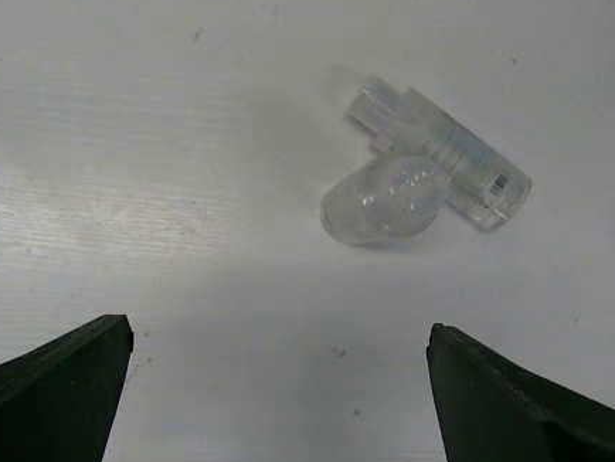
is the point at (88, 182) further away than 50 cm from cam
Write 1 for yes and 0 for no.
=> 0
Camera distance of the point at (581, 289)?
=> 37 cm
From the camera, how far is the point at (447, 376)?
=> 13 cm
